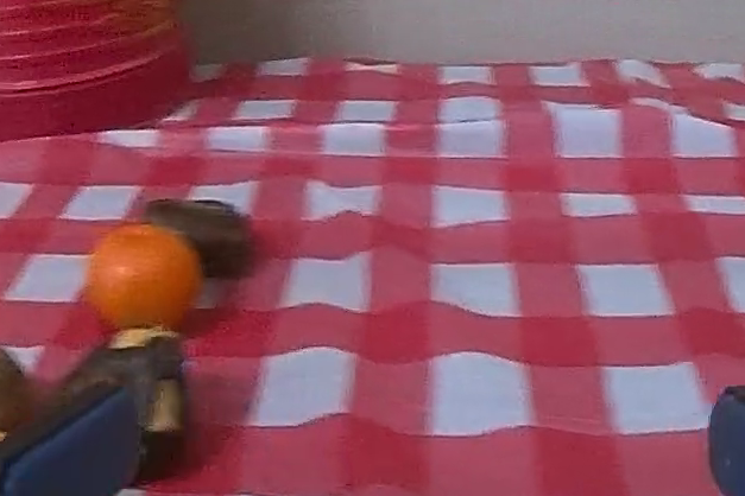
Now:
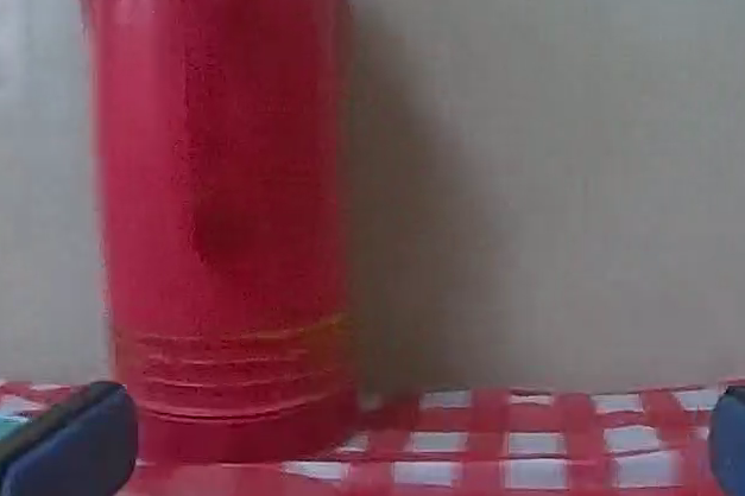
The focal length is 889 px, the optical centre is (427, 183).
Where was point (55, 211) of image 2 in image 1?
out of view
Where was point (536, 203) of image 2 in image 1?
out of view
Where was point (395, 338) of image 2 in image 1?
[239, 9]
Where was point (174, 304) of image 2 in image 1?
out of view
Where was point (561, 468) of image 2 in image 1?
[383, 134]
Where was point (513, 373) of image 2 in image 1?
[362, 43]
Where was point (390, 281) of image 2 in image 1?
out of view
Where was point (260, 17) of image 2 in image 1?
out of view
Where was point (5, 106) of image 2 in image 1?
out of view
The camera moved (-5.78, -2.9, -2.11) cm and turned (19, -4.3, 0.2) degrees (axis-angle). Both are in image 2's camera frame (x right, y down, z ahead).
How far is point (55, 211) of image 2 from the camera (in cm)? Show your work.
Same point in image 1: out of view, so can't triangulate
Depth ≈ 61.5 cm
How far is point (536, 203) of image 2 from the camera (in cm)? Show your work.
Same point in image 1: out of view, so can't triangulate
Depth ≈ 58.8 cm
